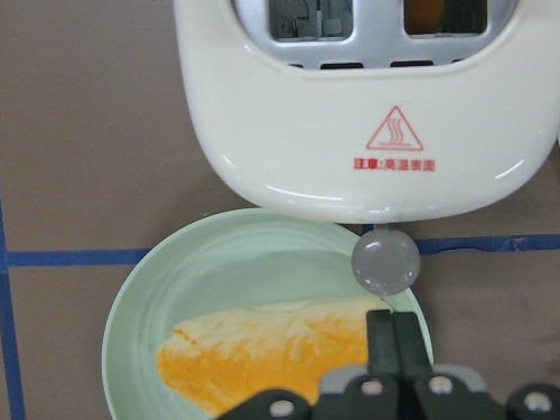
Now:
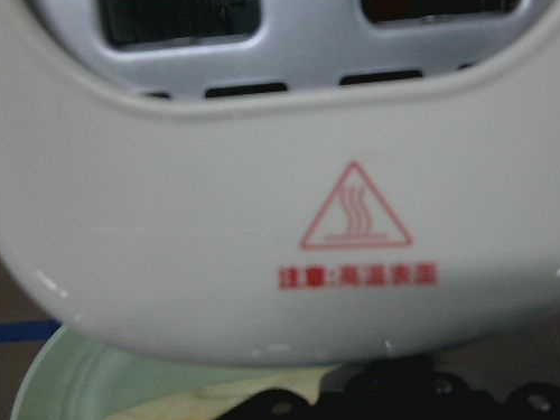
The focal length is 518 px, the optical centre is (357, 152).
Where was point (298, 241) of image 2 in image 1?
[365, 144]
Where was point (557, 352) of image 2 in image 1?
[525, 298]
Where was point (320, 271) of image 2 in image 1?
[375, 161]
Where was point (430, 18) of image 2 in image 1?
[439, 34]
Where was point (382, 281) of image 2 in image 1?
[406, 168]
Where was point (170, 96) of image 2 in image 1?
[303, 67]
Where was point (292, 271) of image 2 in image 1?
[361, 160]
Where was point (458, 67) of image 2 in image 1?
[452, 61]
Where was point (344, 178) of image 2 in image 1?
[390, 114]
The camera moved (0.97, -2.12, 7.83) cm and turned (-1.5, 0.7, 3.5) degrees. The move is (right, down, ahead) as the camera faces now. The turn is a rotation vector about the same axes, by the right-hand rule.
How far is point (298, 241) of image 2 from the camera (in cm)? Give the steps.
Same point in image 1: (365, 144)
Lens distortion: small
With the camera's turn undone = (365, 144) rotated by (1.5, -0.7, -3.5) degrees = (358, 130)
Parallax in y = 130 - 241 = -111 px
Pixels from centre = 130 - 152 = -22 px
Depth = (focal length * move down - pixels from centre * move ahead) / parallax = (518 * (-2.12) - (-22) * 7.83) / (-111) = (-1098.16 - (-172.26)) / (-111) = -925.9 / (-111) = 8.3 cm
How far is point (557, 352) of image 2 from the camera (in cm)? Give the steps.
Same point in image 1: (525, 298)
Lens distortion: small
With the camera's turn undone = (525, 298) rotated by (1.5, -0.7, -3.5) degrees = (525, 273)
Parallax in y = 273 - 352 = -79 px
Pixels from centre = 273 - 152 = 121 px
Depth = (focal length * move down - pixels from centre * move ahead) / parallax = (518 * (-2.12) - 121 * 7.83) / (-79) = (-1098.16 - 947.43) / (-79) = -2045.59 / (-79) = 25.9 cm
